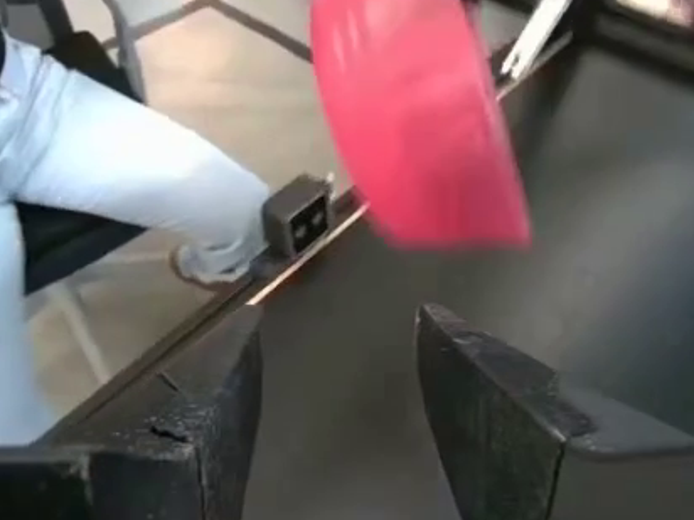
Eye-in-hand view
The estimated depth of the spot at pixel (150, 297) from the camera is 1287 millimetres.
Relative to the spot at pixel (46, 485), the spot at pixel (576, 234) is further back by 414 millimetres.
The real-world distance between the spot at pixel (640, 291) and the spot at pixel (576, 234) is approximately 62 millimetres.
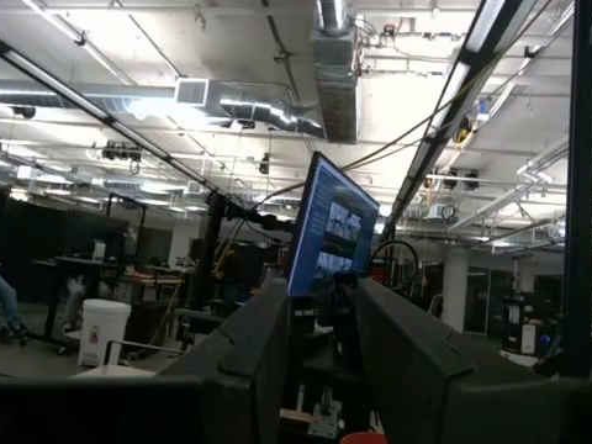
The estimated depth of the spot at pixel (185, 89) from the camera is 3377 millimetres.
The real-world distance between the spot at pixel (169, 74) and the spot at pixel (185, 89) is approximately 294 millimetres.
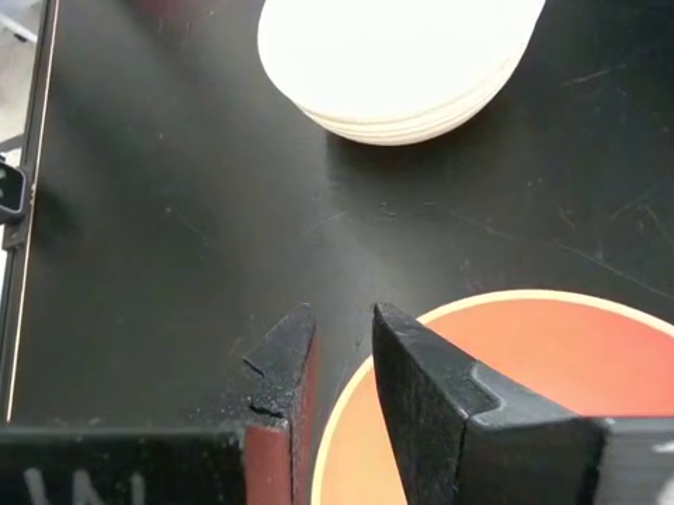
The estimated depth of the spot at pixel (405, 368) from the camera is 84 millimetres.
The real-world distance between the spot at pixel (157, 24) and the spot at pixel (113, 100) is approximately 84 millimetres.
